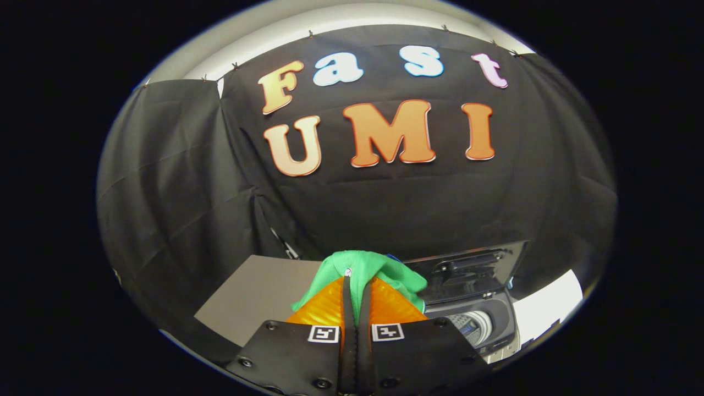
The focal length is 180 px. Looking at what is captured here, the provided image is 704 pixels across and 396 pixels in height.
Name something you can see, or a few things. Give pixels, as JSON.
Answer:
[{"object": "table", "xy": [258, 291]}, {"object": "washing machine", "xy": [484, 324]}, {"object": "green cloth", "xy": [365, 270]}]

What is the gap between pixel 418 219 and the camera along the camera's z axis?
2.787 ft

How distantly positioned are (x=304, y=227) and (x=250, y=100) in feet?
2.966

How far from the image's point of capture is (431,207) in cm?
81.3

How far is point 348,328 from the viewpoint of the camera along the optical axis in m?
0.067

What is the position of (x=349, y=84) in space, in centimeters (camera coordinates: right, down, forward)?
(-3.3, -58.9, 61.5)

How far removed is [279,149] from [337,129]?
316mm

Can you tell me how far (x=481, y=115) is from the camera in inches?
22.90

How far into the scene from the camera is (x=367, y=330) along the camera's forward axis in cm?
6.5

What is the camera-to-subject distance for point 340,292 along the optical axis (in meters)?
0.104

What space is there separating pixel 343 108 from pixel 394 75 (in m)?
0.302

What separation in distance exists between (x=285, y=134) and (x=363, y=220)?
62.9cm

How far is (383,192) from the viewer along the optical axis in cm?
81.5

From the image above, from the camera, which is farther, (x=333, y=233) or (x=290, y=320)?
(x=333, y=233)

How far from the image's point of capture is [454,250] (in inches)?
35.36

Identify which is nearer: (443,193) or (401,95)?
(401,95)

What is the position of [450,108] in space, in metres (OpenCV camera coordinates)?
(0.416, -0.473, 0.603)

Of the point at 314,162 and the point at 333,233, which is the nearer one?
the point at 314,162
